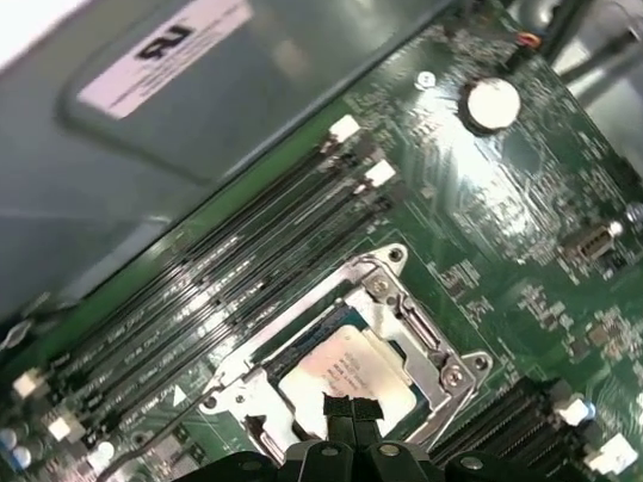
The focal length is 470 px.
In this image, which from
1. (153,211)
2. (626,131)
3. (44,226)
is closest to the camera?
(44,226)

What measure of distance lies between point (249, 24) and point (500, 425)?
17.6cm

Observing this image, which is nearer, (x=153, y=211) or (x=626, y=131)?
(x=153, y=211)

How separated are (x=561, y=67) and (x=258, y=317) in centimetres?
16.9

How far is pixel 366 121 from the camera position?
188 millimetres

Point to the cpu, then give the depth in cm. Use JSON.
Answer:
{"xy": [346, 365], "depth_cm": 18.2}

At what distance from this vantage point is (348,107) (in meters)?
0.188

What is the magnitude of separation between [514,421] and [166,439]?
139mm

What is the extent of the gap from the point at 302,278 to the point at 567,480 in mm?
129

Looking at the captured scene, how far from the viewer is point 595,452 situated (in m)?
0.176

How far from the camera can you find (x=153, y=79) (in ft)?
0.263

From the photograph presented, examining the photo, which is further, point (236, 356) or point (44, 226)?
point (236, 356)

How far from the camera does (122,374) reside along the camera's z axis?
0.187 meters

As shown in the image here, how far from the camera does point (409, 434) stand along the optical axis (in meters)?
0.189

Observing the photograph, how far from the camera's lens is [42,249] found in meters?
0.120

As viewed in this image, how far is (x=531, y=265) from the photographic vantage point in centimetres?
19.2

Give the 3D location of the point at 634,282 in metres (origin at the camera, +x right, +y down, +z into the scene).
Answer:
(0.129, 0.017, 0.193)

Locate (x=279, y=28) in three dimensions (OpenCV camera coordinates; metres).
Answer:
(-0.009, -0.045, 0.099)
